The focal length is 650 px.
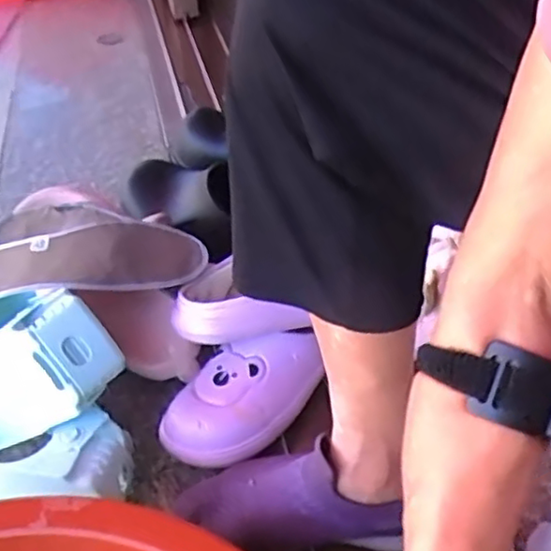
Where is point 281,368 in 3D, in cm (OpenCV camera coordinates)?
(0.7, 9.3, 64.7)

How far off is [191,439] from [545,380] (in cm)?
39.9

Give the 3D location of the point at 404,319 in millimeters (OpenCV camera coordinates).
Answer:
(86, 29, 429)

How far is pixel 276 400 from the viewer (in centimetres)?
63.6

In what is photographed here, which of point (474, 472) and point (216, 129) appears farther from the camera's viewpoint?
point (216, 129)

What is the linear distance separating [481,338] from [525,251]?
1.79 inches

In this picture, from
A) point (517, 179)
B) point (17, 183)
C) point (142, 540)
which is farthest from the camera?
point (17, 183)

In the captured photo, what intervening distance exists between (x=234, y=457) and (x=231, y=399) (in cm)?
5.5

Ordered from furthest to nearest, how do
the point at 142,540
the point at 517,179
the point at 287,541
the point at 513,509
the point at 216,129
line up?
the point at 216,129 → the point at 287,541 → the point at 142,540 → the point at 513,509 → the point at 517,179

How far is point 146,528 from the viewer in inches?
19.13

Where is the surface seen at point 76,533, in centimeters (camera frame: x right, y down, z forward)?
(-14.9, 19.3, 48.8)

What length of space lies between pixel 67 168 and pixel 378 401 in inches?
32.11

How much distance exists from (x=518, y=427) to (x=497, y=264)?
2.92 inches

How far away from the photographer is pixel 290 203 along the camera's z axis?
375 millimetres

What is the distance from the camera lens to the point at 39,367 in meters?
0.554

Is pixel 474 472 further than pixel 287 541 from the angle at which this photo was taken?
No

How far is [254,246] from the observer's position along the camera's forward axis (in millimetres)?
406

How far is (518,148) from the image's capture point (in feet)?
0.865

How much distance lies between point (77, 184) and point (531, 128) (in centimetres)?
92.0

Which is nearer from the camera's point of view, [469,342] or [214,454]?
[469,342]

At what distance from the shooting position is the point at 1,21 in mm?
1445

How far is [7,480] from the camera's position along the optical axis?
1.842 feet

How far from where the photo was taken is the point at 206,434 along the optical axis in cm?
61.7
